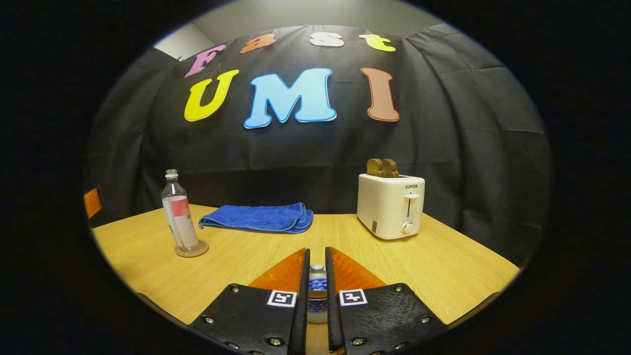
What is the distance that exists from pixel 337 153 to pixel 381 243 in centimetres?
36.1

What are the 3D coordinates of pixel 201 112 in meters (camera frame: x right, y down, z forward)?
(-0.512, -0.353, 0.507)

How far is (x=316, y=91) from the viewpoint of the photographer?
20.55 inches

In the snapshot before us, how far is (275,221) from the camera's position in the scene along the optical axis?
41.9 cm

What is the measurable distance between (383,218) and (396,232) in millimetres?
53

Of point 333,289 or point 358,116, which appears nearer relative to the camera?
point 333,289

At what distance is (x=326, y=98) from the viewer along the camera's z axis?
523 mm

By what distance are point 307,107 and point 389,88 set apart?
389 mm

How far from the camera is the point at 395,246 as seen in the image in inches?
11.68

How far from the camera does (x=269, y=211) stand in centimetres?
51.0

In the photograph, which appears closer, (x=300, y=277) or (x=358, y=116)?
(x=300, y=277)

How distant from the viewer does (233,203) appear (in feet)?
1.873

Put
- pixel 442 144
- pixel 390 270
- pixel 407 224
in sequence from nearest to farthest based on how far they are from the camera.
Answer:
pixel 390 270, pixel 407 224, pixel 442 144

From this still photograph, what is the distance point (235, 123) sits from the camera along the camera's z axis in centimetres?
53.0

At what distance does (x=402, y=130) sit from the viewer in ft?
1.774

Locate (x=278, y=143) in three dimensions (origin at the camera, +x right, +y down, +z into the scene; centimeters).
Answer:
(-13.1, -15.4, 53.6)

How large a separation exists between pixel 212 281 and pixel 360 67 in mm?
928

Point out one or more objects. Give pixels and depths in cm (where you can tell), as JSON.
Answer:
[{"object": "blue-patterned white teapot", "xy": [317, 305]}, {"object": "round coaster", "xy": [192, 249], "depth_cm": 22.4}, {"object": "white toaster", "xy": [392, 204], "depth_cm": 31.0}, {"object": "teapot lid", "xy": [317, 268], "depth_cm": 10.6}, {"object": "clear water bottle", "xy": [180, 222]}, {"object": "table", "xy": [443, 276]}]
